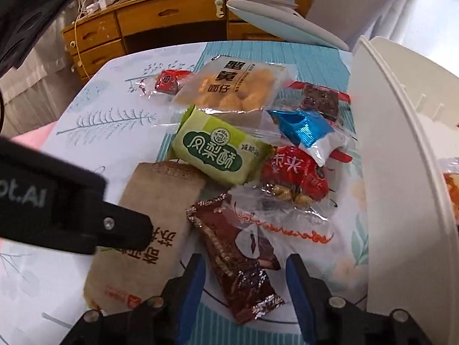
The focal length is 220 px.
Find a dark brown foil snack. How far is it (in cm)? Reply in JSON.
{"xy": [237, 254], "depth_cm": 13.3}
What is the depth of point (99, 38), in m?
0.679
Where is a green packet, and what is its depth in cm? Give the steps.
Location: (215, 154)
Edges: (178, 129), (257, 169)
Span in the image = sqrt((257 - 178)^2 + (169 - 129)^2) = 89 px
True span: about 6.1 cm
Distance from the camera = focal length * true span / span in the image = 220 * 6.1 / 89 = 15.1 cm
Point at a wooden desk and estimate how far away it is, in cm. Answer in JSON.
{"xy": [171, 18], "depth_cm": 68.6}
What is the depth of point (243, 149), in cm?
14.8
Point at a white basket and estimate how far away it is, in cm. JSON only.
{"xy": [402, 183], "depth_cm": 10.4}
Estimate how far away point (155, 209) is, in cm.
14.1
